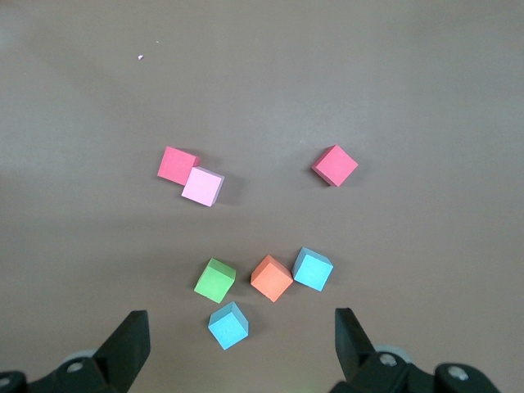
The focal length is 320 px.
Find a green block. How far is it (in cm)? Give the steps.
Location: (214, 281)
Edges: (206, 297), (225, 264)
Apparent size = sqrt((225 - 206)^2 + (297 - 264)^2) = 38 px
Real size ≈ 7.7 cm
Distance from the camera = focal length * real size / apparent size = 320 * 7.7 / 38 = 64.8 cm
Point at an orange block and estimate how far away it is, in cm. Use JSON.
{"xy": [270, 277], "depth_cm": 63.1}
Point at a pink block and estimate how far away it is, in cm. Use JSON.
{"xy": [202, 185], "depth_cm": 59.9}
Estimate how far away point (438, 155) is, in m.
0.668
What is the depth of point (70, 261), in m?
0.677
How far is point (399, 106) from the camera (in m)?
0.655
